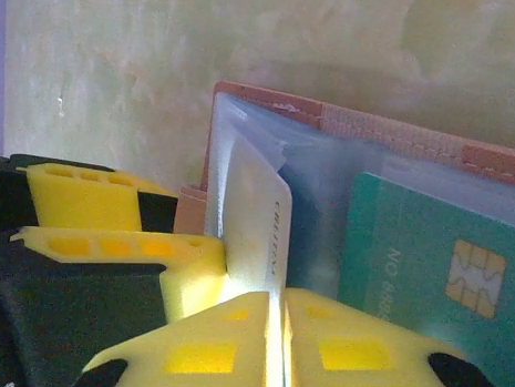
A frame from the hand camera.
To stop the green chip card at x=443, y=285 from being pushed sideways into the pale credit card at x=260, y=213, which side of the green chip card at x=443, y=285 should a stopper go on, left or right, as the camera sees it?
Left
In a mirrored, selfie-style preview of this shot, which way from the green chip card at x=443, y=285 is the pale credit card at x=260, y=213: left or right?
Right
